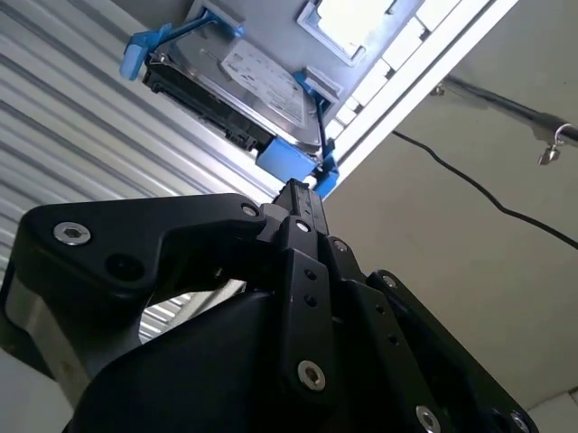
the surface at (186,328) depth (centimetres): 7
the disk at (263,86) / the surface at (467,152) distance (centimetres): 117
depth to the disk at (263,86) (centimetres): 22
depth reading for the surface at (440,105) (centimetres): 111
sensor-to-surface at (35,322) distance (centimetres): 7
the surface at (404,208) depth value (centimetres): 132
